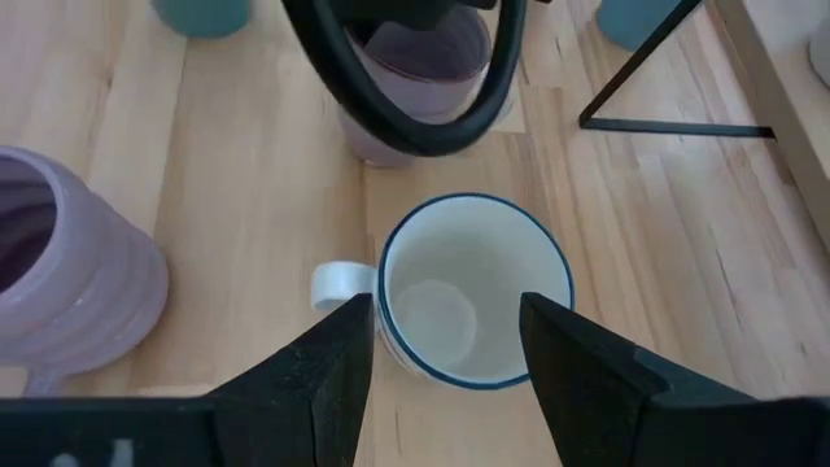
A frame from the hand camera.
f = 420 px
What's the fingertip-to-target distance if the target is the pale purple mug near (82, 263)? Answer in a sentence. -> That's about 157 mm.
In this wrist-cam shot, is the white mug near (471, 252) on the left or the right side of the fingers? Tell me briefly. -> Right, no doubt.
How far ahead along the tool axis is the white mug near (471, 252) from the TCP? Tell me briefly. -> 122 mm more.
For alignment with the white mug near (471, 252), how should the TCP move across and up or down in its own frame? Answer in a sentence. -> Move 22 mm to the right and 36 mm down.
